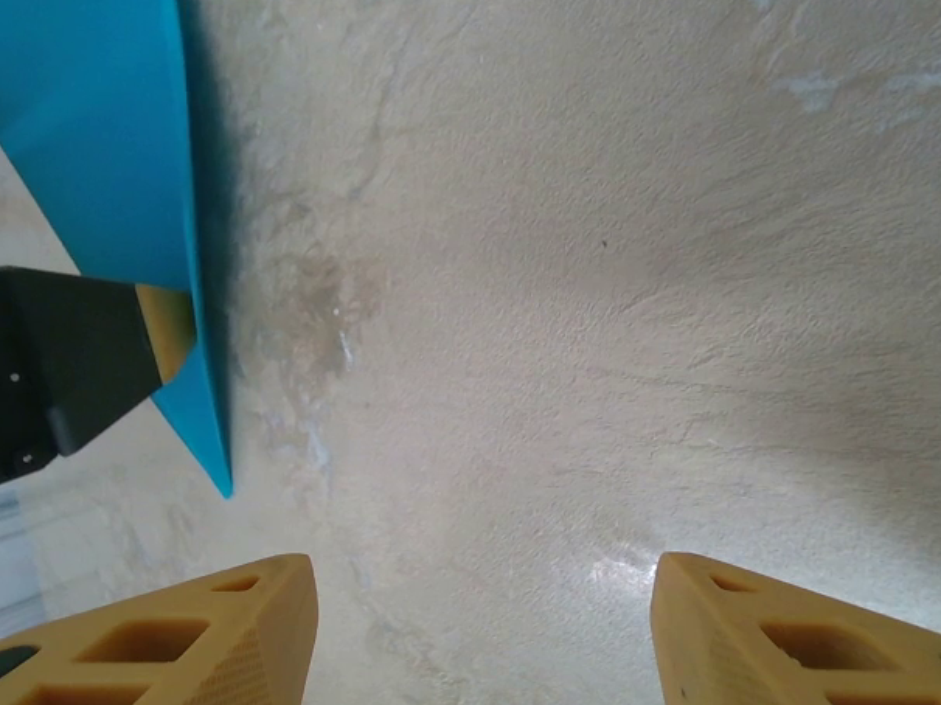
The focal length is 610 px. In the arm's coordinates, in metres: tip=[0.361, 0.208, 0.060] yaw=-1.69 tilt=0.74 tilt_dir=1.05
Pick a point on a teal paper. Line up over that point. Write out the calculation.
Teal paper: pixel (86, 65)
Spot straight below the gripper: (634, 484)
Gap right in the picture: about -0.214 m
Gap up in the picture: about 0.115 m
Picture right, in the arm's axes = (cos(yaw), sin(yaw)) = (cos(-1.69), sin(-1.69)) = (-0.119, -0.993)
Picture up, in the arm's axes = (-sin(yaw), cos(yaw)) = (0.993, -0.119)
Move = gap right * picture right + gap up * picture up = -0.214 * (-0.119, -0.993) + 0.115 * (0.993, -0.119) = (0.140, 0.199) m
Target = tip + move = (0.361, 0.208) + (0.140, 0.199) = (0.501, 0.407) m
Distance to move = sqrt(0.140^2 + 0.199^2) = 0.243 m
Lined up to begin with (within 0.02 m)? 0.243 >= 0.02, so no
